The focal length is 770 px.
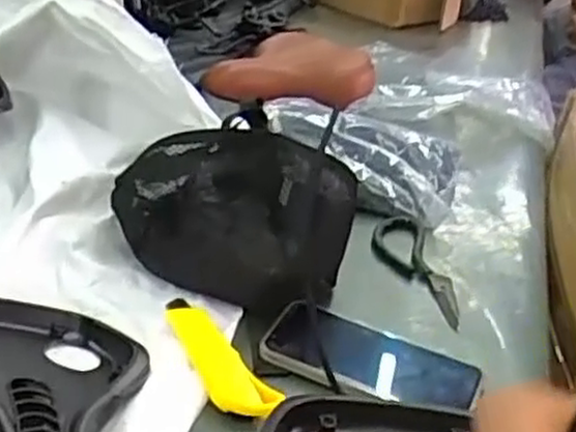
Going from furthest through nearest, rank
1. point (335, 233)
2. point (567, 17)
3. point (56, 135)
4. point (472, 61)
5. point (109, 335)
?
point (567, 17) → point (472, 61) → point (56, 135) → point (335, 233) → point (109, 335)

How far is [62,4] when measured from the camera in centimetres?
78.5

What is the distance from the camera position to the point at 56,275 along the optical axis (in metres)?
0.643

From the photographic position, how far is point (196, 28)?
1.256 m

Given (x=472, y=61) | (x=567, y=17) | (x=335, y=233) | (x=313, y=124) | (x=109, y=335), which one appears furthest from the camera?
(x=567, y=17)

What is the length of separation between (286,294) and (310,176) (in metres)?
0.113

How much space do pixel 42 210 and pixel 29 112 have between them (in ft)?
0.837

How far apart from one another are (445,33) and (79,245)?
100.0 cm

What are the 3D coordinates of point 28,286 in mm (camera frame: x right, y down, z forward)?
(-212, 58, 615)

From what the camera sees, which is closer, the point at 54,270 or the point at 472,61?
the point at 54,270

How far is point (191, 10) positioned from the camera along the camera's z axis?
4.254ft

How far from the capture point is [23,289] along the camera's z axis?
61.0cm

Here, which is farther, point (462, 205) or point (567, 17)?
point (567, 17)

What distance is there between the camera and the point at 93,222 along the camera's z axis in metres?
0.726

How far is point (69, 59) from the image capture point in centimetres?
85.3

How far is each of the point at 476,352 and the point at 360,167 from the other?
270 millimetres

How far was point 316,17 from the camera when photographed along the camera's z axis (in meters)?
1.521

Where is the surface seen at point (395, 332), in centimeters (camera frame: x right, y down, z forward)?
(8.9, 9.7, 66.3)

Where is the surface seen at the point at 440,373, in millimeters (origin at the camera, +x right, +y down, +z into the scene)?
(116, 120, 608)

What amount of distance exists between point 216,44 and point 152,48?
18.09 inches

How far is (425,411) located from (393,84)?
0.743 meters

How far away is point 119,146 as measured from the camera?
831 mm
